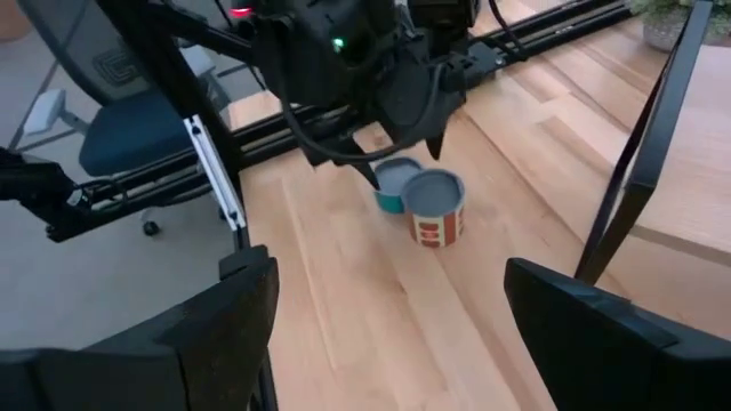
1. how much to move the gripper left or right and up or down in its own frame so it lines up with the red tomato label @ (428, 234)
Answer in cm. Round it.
Right by 6 centimeters and down by 11 centimeters
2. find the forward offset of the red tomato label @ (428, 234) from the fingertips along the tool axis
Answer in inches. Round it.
10 inches
